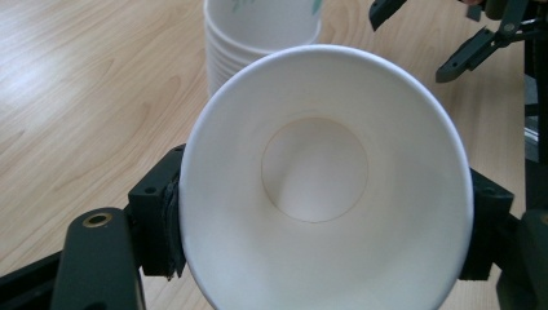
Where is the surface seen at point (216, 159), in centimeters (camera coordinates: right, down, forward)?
(-1.7, 0.1, 8.5)

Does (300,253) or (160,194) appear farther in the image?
(300,253)

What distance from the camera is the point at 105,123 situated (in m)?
0.23

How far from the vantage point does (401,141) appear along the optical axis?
8.6 cm

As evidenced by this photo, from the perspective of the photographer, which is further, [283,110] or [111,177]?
[111,177]

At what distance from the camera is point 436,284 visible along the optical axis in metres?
0.07

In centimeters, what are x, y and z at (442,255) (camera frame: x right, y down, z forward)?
(4.4, 2.6, 7.3)

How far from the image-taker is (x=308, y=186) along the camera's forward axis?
4.83 inches

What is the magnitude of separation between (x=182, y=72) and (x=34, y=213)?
0.544 ft

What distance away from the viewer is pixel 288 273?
0.09 metres

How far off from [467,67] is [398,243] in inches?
6.98

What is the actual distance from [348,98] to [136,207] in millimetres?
68

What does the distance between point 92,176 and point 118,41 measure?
0.498 feet

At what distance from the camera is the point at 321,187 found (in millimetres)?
122

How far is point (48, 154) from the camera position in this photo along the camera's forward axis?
214 mm

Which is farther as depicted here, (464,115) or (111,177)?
(464,115)

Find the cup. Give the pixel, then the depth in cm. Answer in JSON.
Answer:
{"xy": [323, 187], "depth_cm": 12.1}

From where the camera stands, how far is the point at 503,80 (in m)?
0.35
